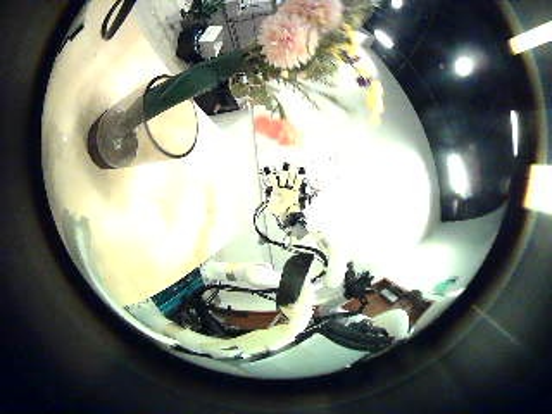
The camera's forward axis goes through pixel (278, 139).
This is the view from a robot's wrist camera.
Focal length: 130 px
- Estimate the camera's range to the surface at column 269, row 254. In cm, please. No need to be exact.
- 107 cm
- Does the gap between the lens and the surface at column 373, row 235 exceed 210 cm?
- No
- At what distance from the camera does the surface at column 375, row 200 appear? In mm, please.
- 1208 mm
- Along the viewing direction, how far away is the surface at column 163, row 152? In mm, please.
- 119 mm
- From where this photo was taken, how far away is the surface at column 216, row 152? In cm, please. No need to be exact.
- 80 cm
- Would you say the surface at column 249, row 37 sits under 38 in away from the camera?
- No
